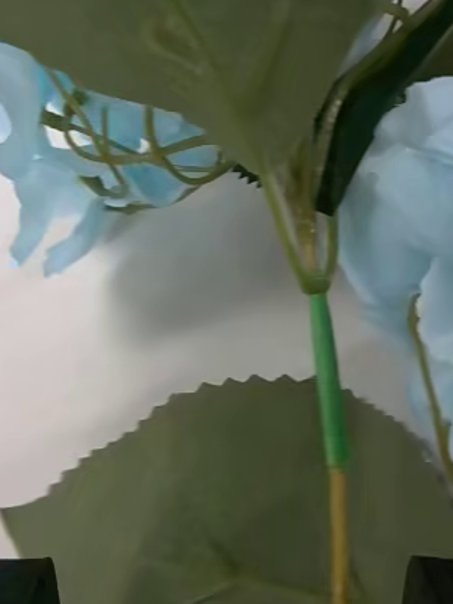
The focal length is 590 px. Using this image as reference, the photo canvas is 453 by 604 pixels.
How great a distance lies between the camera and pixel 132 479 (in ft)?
0.549

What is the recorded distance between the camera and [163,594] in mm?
155

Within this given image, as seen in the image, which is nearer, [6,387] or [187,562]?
[187,562]

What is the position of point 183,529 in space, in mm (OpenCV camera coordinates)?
(-11, 60, 158)

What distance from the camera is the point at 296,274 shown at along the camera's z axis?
157 mm

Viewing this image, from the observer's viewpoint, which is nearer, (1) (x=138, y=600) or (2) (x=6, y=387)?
(1) (x=138, y=600)

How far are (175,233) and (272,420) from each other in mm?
65

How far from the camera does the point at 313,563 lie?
0.145 metres

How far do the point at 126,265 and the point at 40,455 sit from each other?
0.063 m

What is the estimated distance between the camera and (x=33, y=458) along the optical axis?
178mm

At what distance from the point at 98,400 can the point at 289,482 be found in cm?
6.1

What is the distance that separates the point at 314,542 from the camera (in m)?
0.146

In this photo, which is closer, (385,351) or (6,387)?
(385,351)

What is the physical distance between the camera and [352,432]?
0.150 meters

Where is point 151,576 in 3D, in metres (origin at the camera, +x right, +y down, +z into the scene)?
(-0.020, 0.072, 0.158)

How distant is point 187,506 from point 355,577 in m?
0.046

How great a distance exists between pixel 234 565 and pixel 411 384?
0.209 ft

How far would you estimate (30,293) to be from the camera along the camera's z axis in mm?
197

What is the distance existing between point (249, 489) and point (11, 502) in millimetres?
73

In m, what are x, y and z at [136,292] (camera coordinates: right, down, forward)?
(-0.027, -0.003, 0.183)

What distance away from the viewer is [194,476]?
16.1cm
